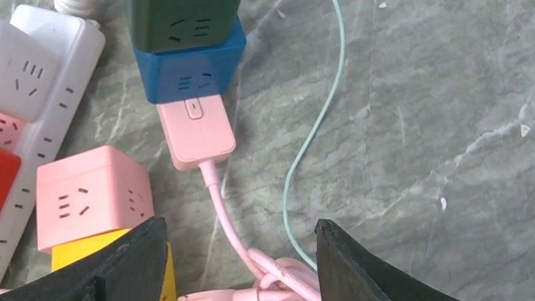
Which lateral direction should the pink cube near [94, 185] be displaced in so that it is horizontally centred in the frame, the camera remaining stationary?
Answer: right
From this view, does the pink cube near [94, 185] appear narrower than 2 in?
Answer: No.
